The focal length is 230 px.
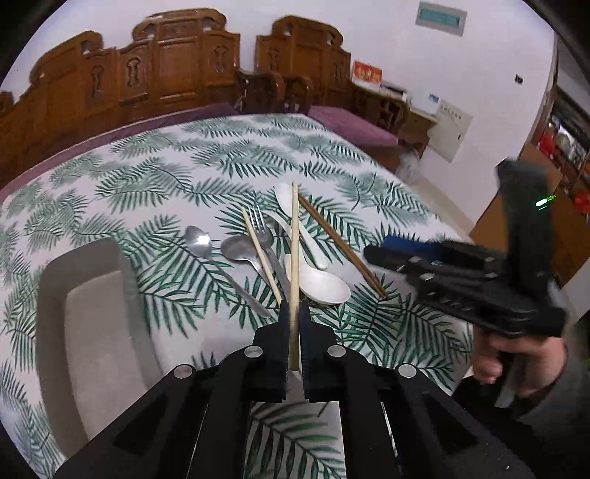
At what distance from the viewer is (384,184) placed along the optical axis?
44.9cm

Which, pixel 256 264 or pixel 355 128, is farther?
pixel 355 128

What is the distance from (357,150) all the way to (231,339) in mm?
546

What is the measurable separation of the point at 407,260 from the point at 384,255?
0.022 meters

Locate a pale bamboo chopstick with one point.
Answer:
[294, 258]

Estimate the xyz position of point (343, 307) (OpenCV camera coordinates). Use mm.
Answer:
(54, 62, 240)

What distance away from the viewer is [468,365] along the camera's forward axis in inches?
7.95

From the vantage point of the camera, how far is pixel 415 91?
51.25 inches

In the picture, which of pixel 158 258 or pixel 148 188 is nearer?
pixel 158 258

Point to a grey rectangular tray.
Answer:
(85, 321)

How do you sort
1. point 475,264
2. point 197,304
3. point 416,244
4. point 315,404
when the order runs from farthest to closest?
1. point 197,304
2. point 416,244
3. point 315,404
4. point 475,264

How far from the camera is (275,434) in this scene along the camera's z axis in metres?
0.143

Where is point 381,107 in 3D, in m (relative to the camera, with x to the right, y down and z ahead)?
(0.543, -0.898, 1.145)

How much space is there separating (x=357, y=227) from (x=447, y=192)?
65.78 inches

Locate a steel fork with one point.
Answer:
[264, 235]

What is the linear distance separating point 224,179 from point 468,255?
0.359 m

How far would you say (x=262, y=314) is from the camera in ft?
0.716

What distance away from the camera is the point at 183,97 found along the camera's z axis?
899 millimetres

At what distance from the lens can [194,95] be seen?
0.921 m

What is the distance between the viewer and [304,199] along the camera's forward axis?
34.8cm
